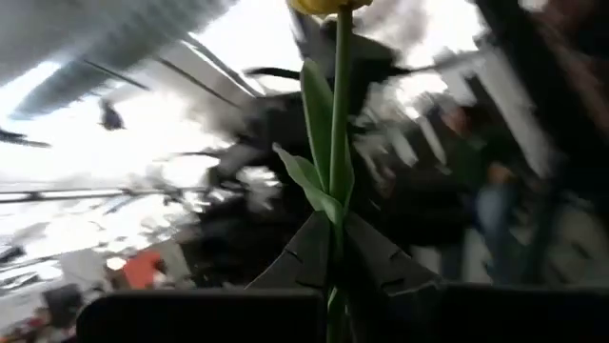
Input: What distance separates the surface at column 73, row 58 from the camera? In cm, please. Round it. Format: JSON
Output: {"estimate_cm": 212}
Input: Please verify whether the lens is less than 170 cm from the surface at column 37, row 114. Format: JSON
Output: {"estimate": false}
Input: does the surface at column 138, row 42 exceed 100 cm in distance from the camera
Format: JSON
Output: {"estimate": true}
